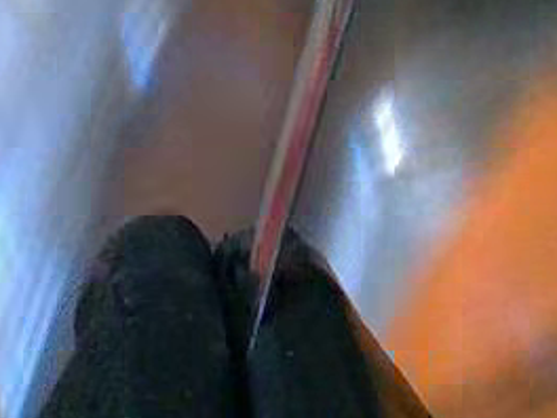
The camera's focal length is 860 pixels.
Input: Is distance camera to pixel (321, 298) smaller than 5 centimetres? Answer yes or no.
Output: No
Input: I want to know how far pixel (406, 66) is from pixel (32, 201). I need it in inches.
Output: 7.6 inches
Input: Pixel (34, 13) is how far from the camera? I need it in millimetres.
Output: 457 millimetres
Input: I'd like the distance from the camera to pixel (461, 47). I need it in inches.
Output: 16.5 inches
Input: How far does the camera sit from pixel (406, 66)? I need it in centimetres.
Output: 42.7 centimetres
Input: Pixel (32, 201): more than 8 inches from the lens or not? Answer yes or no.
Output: Yes
